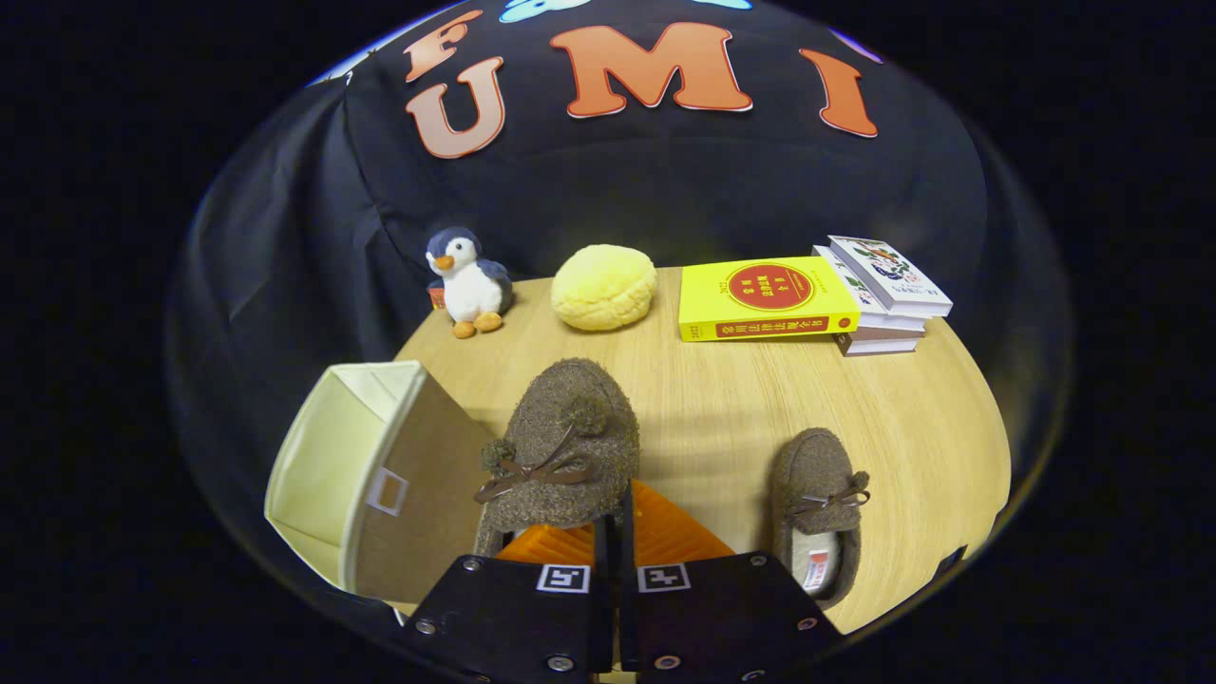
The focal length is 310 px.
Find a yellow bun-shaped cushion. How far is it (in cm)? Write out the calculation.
Location: (604, 288)
Edge pixels: (551, 288), (655, 288)
Size in the image = 655 − 551 = 104 px
Real size ≈ 15.7 cm
Distance = focal length × real size ÷ size in the image = 310 × 15.7 ÷ 104 = 46.8 cm
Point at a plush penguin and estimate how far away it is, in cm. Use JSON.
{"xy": [465, 278], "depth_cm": 50.4}
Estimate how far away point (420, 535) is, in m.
0.185
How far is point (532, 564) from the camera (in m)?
0.064
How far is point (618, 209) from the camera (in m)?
0.605
